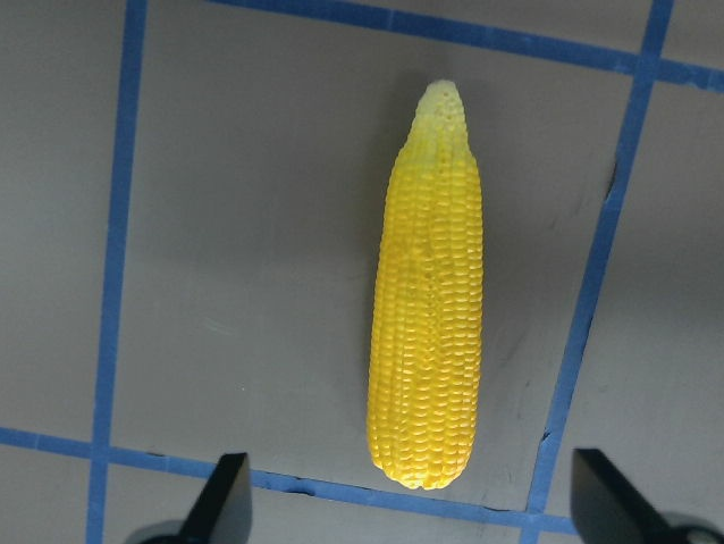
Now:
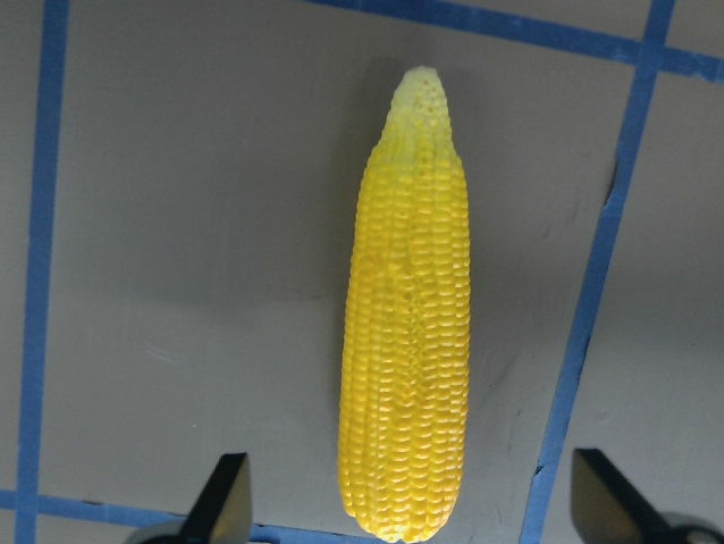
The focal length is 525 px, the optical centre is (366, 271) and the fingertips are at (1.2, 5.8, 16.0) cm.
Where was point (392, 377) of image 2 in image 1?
[414, 344]
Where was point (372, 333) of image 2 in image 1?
[398, 307]
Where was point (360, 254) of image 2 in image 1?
[388, 240]
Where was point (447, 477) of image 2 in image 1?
[461, 433]
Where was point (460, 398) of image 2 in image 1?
[473, 364]
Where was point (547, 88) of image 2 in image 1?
[554, 96]
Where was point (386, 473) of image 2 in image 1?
[408, 426]
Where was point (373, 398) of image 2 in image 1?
[398, 362]
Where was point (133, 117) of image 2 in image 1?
[197, 121]
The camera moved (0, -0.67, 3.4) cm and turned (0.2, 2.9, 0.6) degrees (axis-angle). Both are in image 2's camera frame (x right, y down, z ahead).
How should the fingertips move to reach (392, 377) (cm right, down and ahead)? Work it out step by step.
In image 1: (414, 344)
Lens distortion: small
Corrected for the turn = (414, 344) rotated by (-0.2, -2.9, -0.6) degrees = (388, 345)
Parallax in y = 345 - 377 = -32 px
Pixels from centre = 345 - 271 = 74 px
Depth = (focal length × move down - pixels from centre × move ahead) / parallax = (525 × (-0.67) - 74 × 3.4) / (-32) = (-351.75 - 251.6) / (-32) = -603.35 / (-32) = 18.9 cm
Right of the camera = (x - centre x) × depth / focal length = (392 - 366) × 18.9 / 525 = 0.9 cm
Down from the camera = (y - centre y) × depth / focal length = (377 - 271) × 18.9 / 525 = 3.8 cm
Offset = (right, down, depth) - fingertips = (0.9, 3.8, 18.9) - (1.2, 5.8, 16.0) = (-0.3, -2.0, 2.9) cm
Is that point where the fingertips would close? no
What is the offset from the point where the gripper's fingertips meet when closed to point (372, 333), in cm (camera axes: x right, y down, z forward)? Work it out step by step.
In image 1: (398, 307)
Lens distortion: small
Corrected for the turn = (398, 307) rotated by (-0.2, -2.9, -0.6) degrees = (372, 309)
Parallax in y = 309 - 333 = -24 px
Pixels from centre = 309 - 271 = 38 px
Depth = (focal length × move down - pixels from centre × move ahead) / parallax = (525 × (-0.67) - 38 × 3.4) / (-24) = (-351.75 - 129.2) / (-24) = -480.95 / (-24) = 20.0 cm
Right of the camera = (x - centre x) × depth / focal length = (372 - 366) × 20.0 / 525 = 0.2 cm
Down from the camera = (y - centre y) × depth / focal length = (333 - 271) × 20.0 / 525 = 2.4 cm
Offset = (right, down, depth) - fingertips = (0.2, 2.4, 20.0) - (1.2, 5.8, 16.0) = (-1.0, -3.4, 4.0) cm
Is that point where the fingertips would close? no
